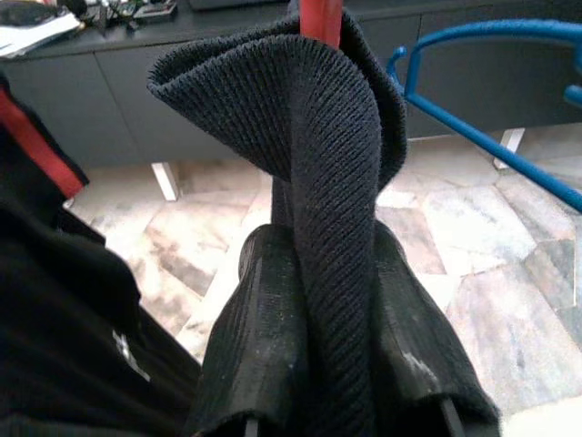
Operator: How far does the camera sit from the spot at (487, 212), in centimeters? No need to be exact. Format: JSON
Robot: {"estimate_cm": 111}
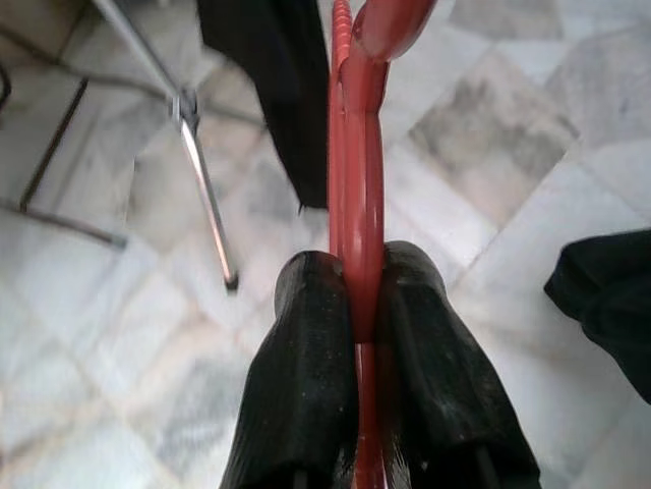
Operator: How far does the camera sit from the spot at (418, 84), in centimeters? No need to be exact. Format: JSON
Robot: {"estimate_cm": 103}
